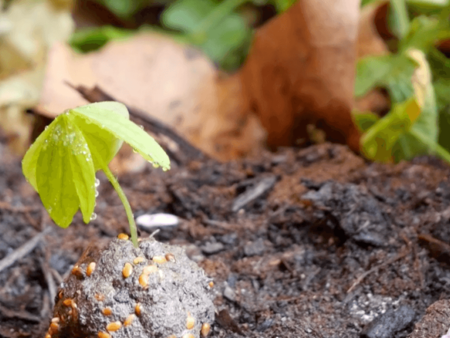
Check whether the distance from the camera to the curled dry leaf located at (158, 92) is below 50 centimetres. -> yes
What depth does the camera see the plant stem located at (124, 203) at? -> Approximately 14.2 centimetres.
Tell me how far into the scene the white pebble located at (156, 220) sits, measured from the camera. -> 17.7 centimetres or so.
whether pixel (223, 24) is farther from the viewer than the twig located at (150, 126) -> yes
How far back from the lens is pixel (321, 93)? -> Estimated at 19.9 centimetres.
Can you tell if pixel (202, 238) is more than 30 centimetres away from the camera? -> no
